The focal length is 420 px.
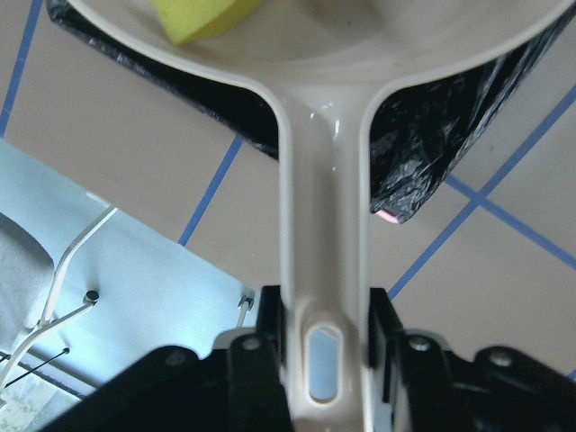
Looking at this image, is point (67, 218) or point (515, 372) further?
point (67, 218)

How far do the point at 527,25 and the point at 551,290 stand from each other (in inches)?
14.94

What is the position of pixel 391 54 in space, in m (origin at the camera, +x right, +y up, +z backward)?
(0.039, 0.063, -0.164)

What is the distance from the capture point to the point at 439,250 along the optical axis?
1.429 feet

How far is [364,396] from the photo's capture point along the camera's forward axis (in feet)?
0.47

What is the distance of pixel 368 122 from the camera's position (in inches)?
5.48

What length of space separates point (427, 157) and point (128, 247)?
1.26 m

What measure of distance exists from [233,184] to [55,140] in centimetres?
20.4

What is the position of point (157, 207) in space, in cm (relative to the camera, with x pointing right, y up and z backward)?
(-14.9, 0.8, -46.4)

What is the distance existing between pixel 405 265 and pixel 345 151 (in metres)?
0.33

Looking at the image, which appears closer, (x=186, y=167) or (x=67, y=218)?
(x=186, y=167)

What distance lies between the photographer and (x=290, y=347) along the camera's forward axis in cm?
14.2

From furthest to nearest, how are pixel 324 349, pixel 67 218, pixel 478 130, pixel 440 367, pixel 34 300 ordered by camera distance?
pixel 67 218, pixel 34 300, pixel 478 130, pixel 324 349, pixel 440 367

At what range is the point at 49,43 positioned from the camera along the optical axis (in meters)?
0.42

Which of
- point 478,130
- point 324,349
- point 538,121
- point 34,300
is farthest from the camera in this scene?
point 34,300

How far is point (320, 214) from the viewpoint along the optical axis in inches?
5.71

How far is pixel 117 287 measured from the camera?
4.742ft

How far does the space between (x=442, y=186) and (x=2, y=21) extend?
476 mm

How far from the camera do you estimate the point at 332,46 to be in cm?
17.4

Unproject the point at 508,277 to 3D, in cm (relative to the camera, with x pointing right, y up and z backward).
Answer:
(22.6, -6.5, -43.4)

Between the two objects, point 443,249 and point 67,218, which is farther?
point 67,218

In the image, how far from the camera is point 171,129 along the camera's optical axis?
1.420ft

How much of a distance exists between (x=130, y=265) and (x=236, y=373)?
1.42 metres
